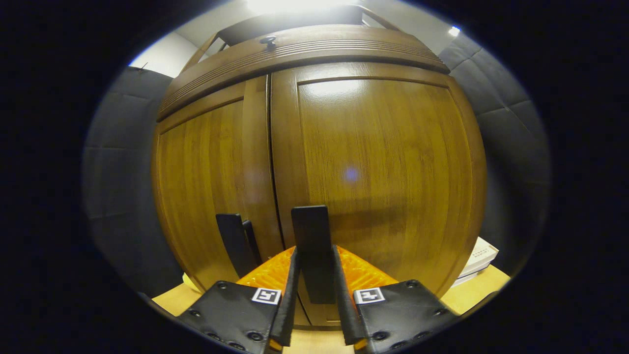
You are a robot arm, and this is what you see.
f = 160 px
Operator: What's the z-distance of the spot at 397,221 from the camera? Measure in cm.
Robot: 14.4
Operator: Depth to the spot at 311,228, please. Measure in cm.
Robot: 12.7
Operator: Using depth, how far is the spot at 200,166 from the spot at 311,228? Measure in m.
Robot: 0.164
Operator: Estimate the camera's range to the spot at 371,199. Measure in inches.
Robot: 5.7
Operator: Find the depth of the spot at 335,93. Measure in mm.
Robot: 141
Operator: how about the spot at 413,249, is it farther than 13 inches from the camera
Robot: No.
